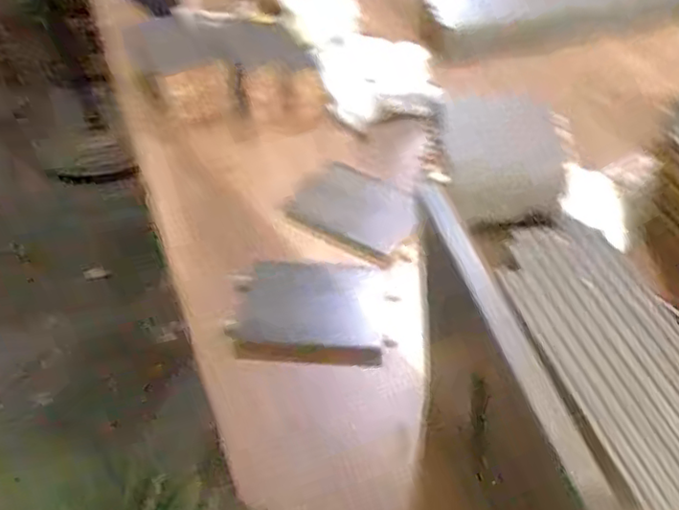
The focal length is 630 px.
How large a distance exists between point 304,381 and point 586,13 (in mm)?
920

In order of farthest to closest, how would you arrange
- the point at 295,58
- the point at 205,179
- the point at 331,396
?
the point at 295,58, the point at 205,179, the point at 331,396

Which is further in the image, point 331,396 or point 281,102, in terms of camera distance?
point 281,102

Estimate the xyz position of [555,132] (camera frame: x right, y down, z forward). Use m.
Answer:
(0.278, -0.157, 0.785)

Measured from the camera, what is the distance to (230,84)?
3.034 feet

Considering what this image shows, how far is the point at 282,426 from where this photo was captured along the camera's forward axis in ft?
2.187

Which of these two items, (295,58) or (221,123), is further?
(295,58)

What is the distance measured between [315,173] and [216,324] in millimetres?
257

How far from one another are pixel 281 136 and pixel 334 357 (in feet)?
1.284

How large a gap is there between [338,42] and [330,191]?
0.327m

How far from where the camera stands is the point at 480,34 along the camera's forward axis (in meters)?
1.181

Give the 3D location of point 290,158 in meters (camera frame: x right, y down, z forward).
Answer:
(-0.059, -0.129, 0.900)

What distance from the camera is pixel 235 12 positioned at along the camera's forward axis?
1.110 m

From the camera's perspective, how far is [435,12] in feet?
3.769

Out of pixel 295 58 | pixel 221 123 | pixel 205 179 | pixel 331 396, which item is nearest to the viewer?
pixel 331 396

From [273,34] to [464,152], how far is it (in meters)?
0.395

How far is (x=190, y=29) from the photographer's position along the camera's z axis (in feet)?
3.385

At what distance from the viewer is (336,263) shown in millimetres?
764

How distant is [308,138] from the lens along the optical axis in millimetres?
937

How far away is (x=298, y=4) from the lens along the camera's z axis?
3.569ft

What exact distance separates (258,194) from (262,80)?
0.658 ft

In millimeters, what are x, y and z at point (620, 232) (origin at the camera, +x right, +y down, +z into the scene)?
(360, -30, 763)
